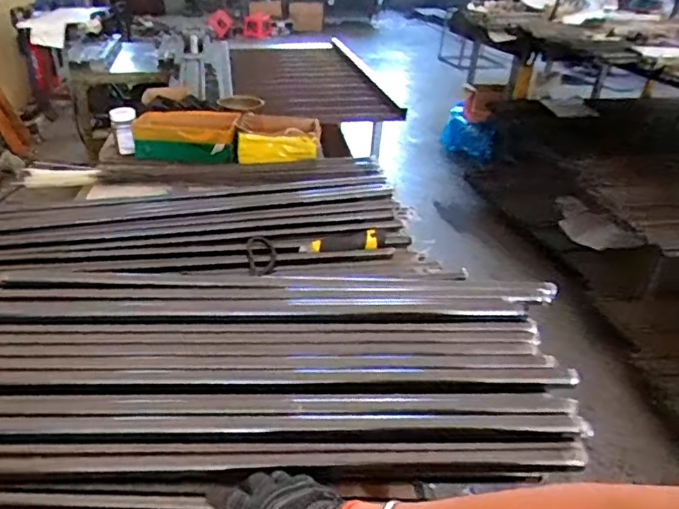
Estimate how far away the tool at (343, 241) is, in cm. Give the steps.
Edges: (299, 251), (384, 236)
True span across the view ≈ 15.9 cm
Apparent span = √((384 − 299)² + (251 − 236)²) = 86 px
Focal length ≈ 540 px
Depth = focal length × true span ÷ apparent span = 540 × 15.9 ÷ 86 = 99.8 cm
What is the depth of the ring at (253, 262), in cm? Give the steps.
Edges: (259, 235), (259, 276)
True span across the view ≈ 7.4 cm
Apparent span = 276 − 235 = 41 px
Depth = focal length × true span ÷ apparent span = 540 × 7.4 ÷ 41 = 97.5 cm
